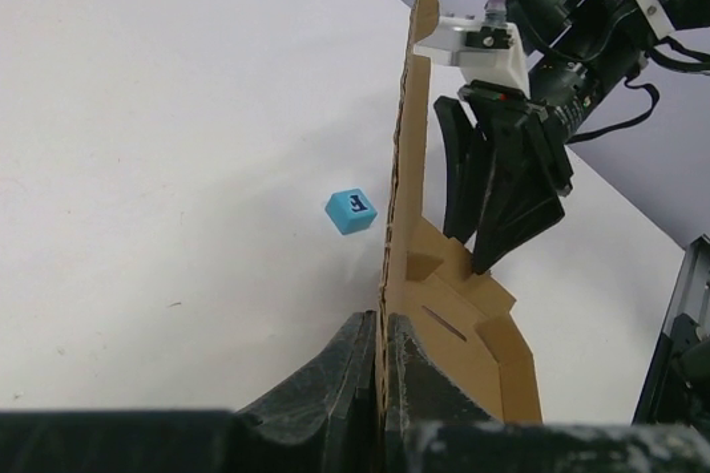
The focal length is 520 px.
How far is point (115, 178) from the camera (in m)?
0.350
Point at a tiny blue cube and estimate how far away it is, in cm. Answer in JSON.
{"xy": [349, 209], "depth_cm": 41.4}
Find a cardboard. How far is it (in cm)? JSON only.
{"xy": [458, 308], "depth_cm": 39.5}
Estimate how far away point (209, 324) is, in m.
0.317
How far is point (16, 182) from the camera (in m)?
0.314
